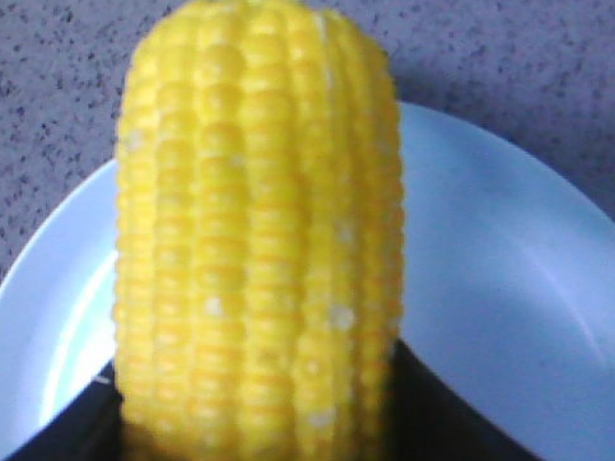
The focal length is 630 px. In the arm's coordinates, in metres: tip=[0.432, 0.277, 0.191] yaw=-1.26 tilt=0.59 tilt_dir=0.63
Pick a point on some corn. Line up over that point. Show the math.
Corn: pixel (257, 307)
Spot straight below the gripper: (265, 400)
Offset right in the picture ≈ 0.006 m
Offset up in the picture ≈ 0.014 m
Picture right, in the arm's axes = (cos(yaw), sin(yaw)) = (cos(-1.26), sin(-1.26)) = (0.306, -0.952)
Picture up, in the arm's axes = (-sin(yaw), cos(yaw)) = (0.952, 0.306)
Move = offset right × picture right + offset up × picture up = 0.006 × (0.306, -0.952) + 0.014 × (0.952, 0.306) = (0.015, -0.001) m
Target = tip + move = (0.432, 0.277) + (0.015, -0.001) = (0.447, 0.276) m
Length of the move = √(0.015² + (-0.001)²) = 0.015 m
Lined up before the move (within 0.02 m)? 0.015 < 0.02, so yes
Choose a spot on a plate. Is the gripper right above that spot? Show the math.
Plate: pixel (531, 301)
Spot straight below the gripper: (265, 400)
Offset right in the picture ≈ 0.058 m
Offset up in the picture ≈ 0.020 m
Picture right, in the arm's axes = (cos(yaw), sin(yaw)) = (cos(-1.26), sin(-1.26)) = (0.306, -0.952)
Picture up, in the arm's axes = (-sin(yaw), cos(yaw)) = (0.952, 0.306)
Move = offset right × picture right + offset up × picture up = 0.058 × (0.306, -0.952) + 0.020 × (0.952, 0.306) = (0.037, -0.049) m
Target = tip + move = (0.432, 0.277) + (0.037, -0.049) = (0.469, 0.228) m
Length of the move = √(0.037² + (-0.049)²) = 0.061 m
Lined up (within 0.02 m)? 0.061 ≥ 0.02, so no
